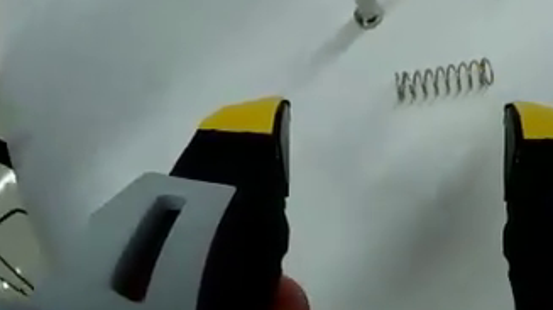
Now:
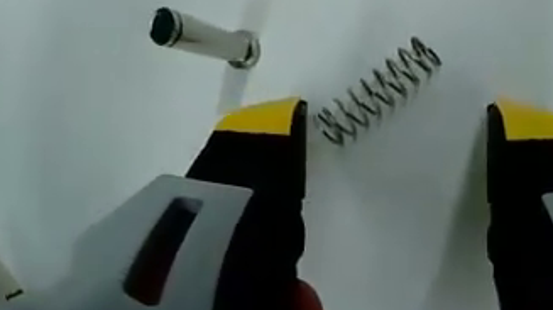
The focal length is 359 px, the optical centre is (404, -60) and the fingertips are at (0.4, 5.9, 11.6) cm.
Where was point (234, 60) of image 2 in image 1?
[360, 17]
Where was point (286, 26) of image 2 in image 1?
[408, 17]
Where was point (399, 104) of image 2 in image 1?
[455, 93]
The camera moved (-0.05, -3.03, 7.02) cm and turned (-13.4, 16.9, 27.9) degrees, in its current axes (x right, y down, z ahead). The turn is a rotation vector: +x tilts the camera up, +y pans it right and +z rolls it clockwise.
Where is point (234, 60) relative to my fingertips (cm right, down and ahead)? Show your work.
Same point in image 1: (360, 17)
Lens distortion: too large to triangulate
Estimated depth ≈ 12.6 cm
Right of the camera ≈ -6.8 cm
Down from the camera ≈ 4.7 cm
Offset = (right, down, depth) - fingertips = (-6.8, 4.7, 12.6) - (0.4, 5.9, 11.6) = (-7.2, -1.2, 1.0) cm
Would the fingertips close on that exact spot? no
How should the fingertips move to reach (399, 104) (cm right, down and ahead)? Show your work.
Same point in image 1: (455, 93)
Lens distortion: significant, but it mostly cancels in the depth
Without the rotation = (455, 93) rotated by (13.4, -16.9, -27.9) degrees = (394, -12)
Parallax in y = -12 - 104 = -116 px
Pixels from centre = -12 - (-60) = 48 px
Depth = (focal length * move down - pixels from centre * move ahead) / parallax = (359 * (-3.03) - 48 * 7.02) / (-116) = (-1087.77 - 336.96) / (-116) = -1424.73 / (-116) = 12.3 cm
Right of the camera ≈ -0.2 cm
Down from the camera ≈ 6.0 cm
Offset = (right, down, depth) - fingertips = (-0.2, 6.0, 12.3) - (0.4, 5.9, 11.6) = (-0.6, 0.1, 0.7) cm
Would the fingertips close on that exact spot? maybe
